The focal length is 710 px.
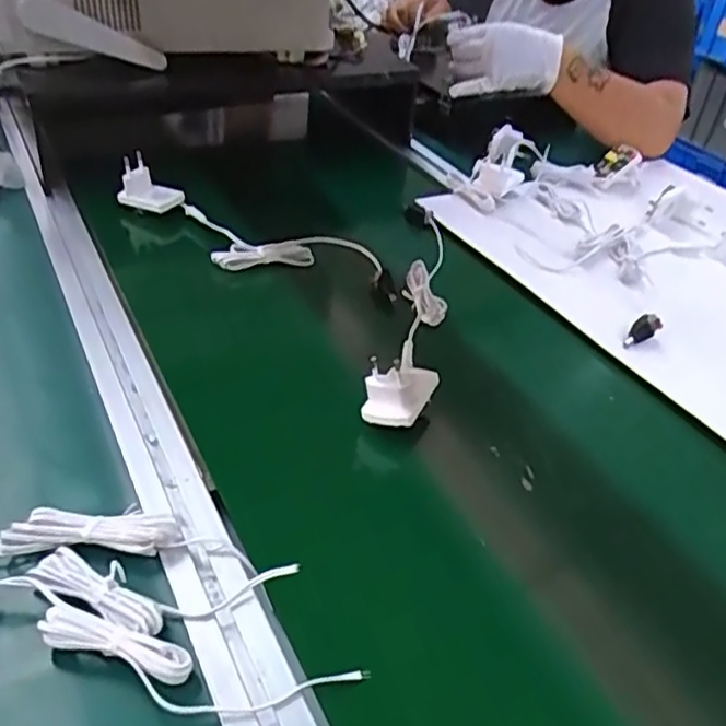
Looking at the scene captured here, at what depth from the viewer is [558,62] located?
2.961 feet

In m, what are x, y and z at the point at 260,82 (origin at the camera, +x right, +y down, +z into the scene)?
(-0.130, -0.356, 0.904)

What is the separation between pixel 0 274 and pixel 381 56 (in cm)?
77.5

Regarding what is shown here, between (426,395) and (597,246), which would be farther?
(597,246)

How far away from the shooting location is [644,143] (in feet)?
3.241

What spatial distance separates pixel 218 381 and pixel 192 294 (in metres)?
0.213

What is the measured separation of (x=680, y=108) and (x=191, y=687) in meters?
0.952

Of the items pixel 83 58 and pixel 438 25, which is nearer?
pixel 83 58

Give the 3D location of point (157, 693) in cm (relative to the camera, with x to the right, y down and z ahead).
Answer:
(-9.8, 15.8, 34.0)

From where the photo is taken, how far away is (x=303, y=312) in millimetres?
998

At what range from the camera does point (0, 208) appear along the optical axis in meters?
0.715

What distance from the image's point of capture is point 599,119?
0.954 metres

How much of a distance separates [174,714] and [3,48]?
73.6 cm

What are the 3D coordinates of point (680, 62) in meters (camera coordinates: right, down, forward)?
(0.493, -0.466, 1.105)

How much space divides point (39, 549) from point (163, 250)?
458mm

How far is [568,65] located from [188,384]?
687 millimetres

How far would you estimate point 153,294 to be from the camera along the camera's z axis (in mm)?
899

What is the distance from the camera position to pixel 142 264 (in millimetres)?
831

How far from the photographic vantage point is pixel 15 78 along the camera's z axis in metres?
0.857

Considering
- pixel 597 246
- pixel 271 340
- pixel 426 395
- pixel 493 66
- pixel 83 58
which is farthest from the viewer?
pixel 271 340

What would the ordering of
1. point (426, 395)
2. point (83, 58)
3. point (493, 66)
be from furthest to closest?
point (493, 66)
point (83, 58)
point (426, 395)

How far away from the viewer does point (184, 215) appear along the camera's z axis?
28.73 inches

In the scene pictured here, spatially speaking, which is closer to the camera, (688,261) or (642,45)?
(688,261)
